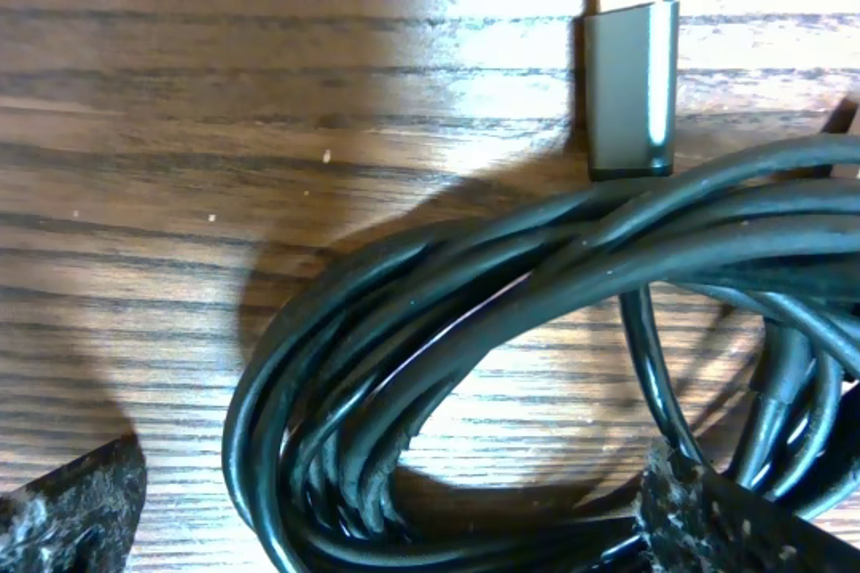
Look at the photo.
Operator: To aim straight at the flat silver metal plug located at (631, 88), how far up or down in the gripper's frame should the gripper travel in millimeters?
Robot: Up by 66 mm.
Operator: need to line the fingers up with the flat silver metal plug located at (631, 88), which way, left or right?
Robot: Right.
